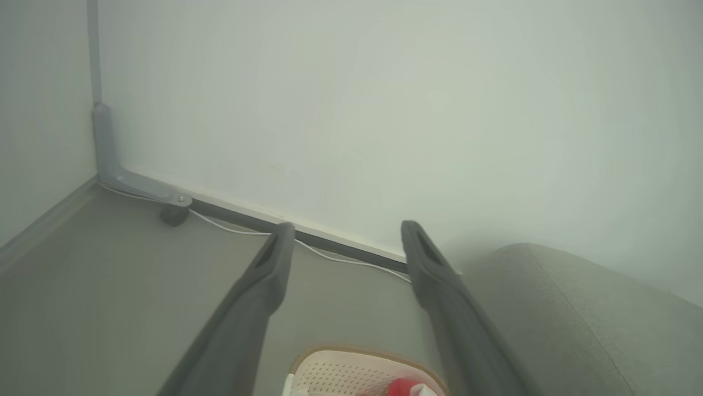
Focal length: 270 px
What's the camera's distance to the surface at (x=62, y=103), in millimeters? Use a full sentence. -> The surface at (x=62, y=103) sits 431 mm from the camera.
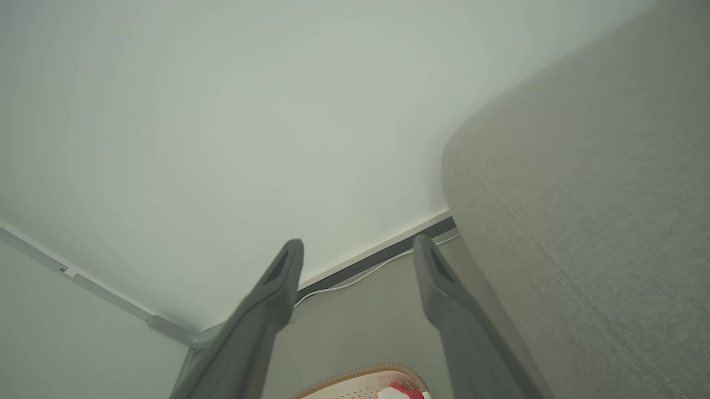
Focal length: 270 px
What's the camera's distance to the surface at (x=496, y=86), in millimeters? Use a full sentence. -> The surface at (x=496, y=86) sits 545 mm from the camera.
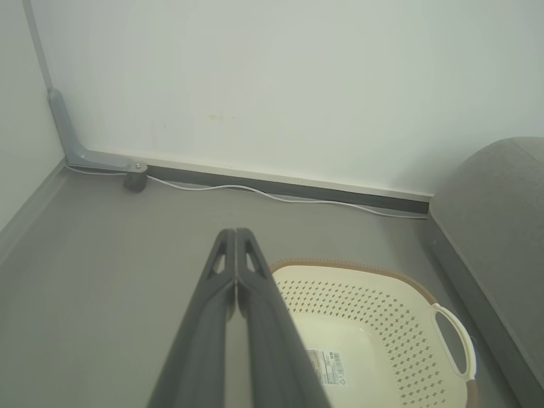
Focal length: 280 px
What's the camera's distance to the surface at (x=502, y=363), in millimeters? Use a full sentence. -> The surface at (x=502, y=363) sits 504 mm from the camera.
